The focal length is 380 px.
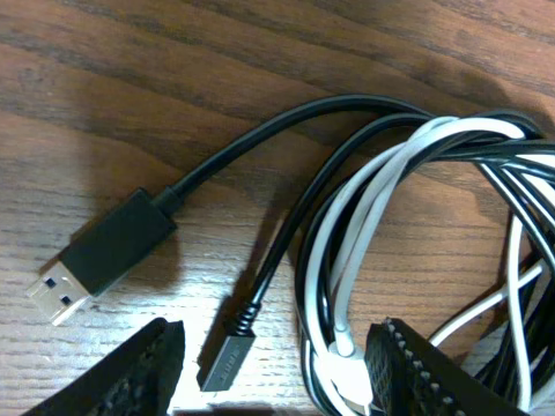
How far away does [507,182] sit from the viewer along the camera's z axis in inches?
4.40

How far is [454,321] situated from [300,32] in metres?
0.113

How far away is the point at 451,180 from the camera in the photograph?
0.125 meters

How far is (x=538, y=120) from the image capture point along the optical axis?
0.127m

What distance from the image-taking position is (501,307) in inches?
5.60

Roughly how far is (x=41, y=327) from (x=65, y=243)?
0.026 metres

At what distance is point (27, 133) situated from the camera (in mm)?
94

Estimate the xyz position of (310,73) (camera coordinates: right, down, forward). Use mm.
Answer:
(9, -38, 106)

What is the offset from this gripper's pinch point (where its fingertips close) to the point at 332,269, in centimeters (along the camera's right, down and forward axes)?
(1.6, -1.7, 0.9)

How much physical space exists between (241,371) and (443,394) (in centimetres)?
7.4

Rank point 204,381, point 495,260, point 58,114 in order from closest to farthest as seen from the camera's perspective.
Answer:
1. point 58,114
2. point 204,381
3. point 495,260

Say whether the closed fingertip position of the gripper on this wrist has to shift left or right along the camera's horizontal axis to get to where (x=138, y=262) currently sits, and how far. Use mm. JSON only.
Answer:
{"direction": "left", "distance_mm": 37}

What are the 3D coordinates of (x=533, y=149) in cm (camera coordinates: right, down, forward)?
(7.0, -1.6, 10.2)

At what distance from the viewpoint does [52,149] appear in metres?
0.096

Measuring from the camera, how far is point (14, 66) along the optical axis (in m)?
0.090

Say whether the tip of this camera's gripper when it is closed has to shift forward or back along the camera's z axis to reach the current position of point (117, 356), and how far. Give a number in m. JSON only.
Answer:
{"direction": "back", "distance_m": 0.023}

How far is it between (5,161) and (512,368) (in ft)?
0.551

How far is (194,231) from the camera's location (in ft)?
0.357

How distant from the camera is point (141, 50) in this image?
9.5 cm

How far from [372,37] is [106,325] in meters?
0.114

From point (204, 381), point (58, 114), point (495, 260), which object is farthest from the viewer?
point (495, 260)

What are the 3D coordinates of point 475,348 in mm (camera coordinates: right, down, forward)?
(77, 54, 144)

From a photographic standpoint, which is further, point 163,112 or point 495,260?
point 495,260

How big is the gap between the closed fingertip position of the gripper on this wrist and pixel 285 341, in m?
0.031

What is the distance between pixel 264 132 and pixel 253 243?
0.109ft

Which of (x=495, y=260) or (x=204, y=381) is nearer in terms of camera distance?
(x=204, y=381)

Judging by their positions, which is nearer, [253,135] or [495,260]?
[253,135]
